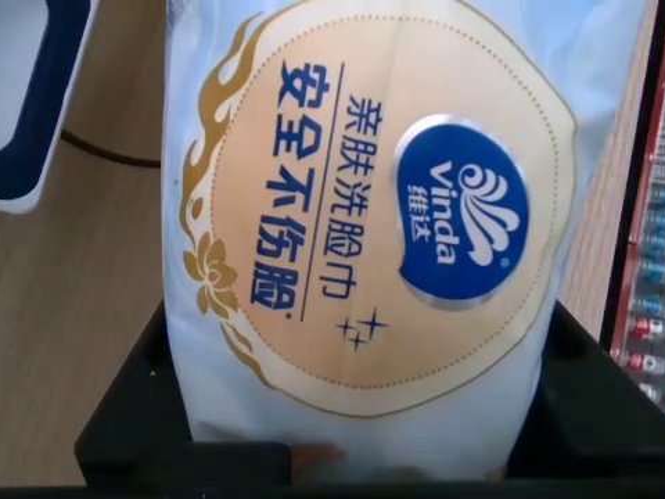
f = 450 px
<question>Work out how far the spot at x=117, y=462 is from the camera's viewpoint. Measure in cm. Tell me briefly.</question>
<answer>The spot at x=117, y=462 appears at a camera distance of 6.4 cm.</answer>
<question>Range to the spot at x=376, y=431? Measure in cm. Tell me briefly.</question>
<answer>The spot at x=376, y=431 sits 7.0 cm from the camera.</answer>
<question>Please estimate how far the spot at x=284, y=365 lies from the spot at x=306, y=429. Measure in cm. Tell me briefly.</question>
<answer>From the spot at x=284, y=365 to the spot at x=306, y=429 it is 1.1 cm.</answer>
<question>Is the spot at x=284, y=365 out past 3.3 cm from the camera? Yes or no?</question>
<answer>Yes.</answer>
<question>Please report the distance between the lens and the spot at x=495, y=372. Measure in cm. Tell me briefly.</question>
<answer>Looking through the camera, the spot at x=495, y=372 is about 7.1 cm away.</answer>
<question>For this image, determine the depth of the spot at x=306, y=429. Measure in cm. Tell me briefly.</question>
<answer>Seen from the camera, the spot at x=306, y=429 lies at a depth of 6.9 cm.</answer>
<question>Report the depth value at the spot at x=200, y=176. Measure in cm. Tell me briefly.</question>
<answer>The distance between the lens and the spot at x=200, y=176 is 6.5 cm.</answer>
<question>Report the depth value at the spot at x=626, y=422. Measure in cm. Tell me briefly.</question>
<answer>The camera is separated from the spot at x=626, y=422 by 7.3 cm.</answer>
